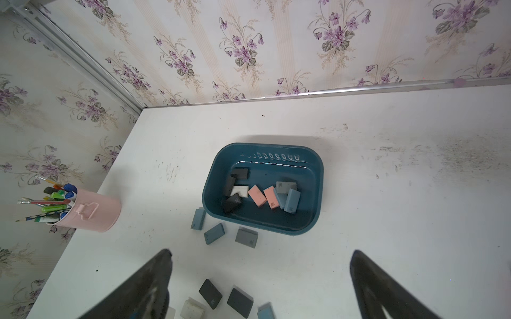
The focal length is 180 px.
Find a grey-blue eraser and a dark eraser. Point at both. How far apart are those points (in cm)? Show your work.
Grey-blue eraser: at (215, 233), depth ≈ 40.0 cm
Dark eraser: at (208, 290), depth ≈ 35.4 cm
Difference in the image plane ≈ 8.8 cm
Depth difference = 40.0 - 35.4 = 4.6 cm
Distance = √(difference in the image plane² + depth difference²) = √(8.8² + 4.6²) = 9.9 cm
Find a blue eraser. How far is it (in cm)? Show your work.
Pixel: (293, 196)
Edges: (289, 212), (295, 190)
Size in pixels = √((295 - 289)² + (212 - 190)²) = 23 px
Physical size ≈ 4.5 cm
Depth = focal length × physical size / size in pixels = 180 × 4.5 / 23 = 35.2 cm
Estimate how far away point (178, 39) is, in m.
0.493
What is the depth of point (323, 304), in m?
0.300
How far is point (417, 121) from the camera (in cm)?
39.0
